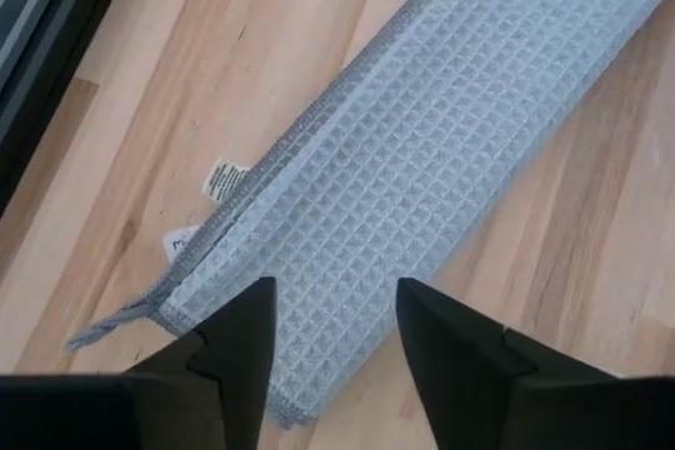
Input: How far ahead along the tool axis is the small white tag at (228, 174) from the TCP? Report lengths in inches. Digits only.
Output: 4
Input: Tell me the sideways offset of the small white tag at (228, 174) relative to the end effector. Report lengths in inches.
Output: left by 2
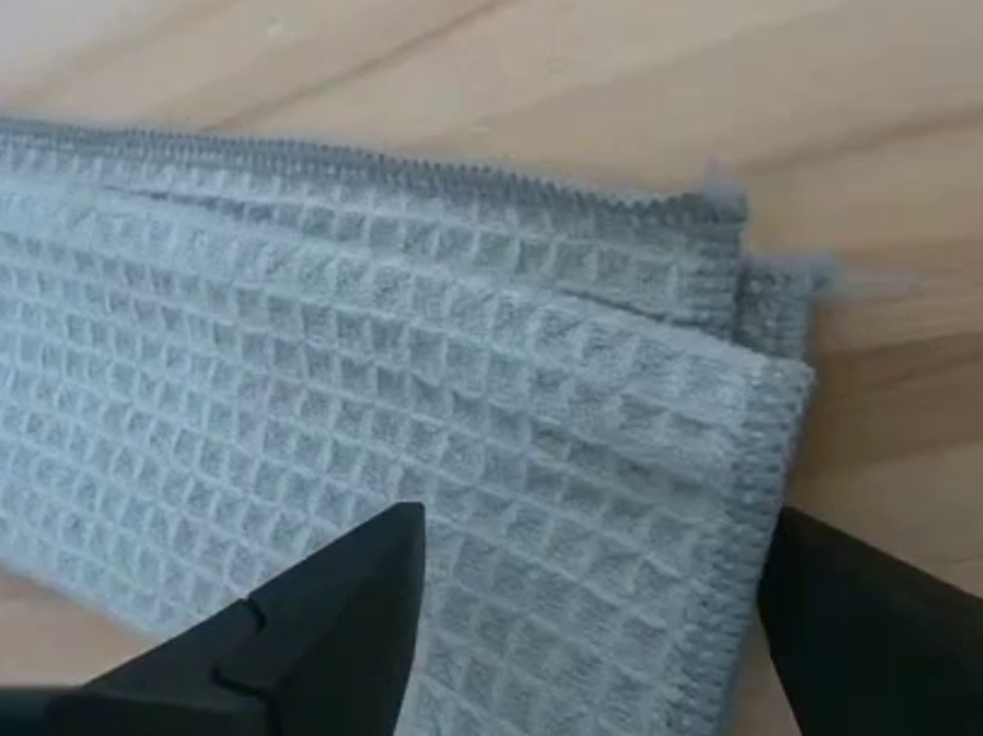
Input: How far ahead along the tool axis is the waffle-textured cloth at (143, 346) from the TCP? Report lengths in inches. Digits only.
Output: 2
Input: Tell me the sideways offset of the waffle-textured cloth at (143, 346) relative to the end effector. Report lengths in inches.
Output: left by 3
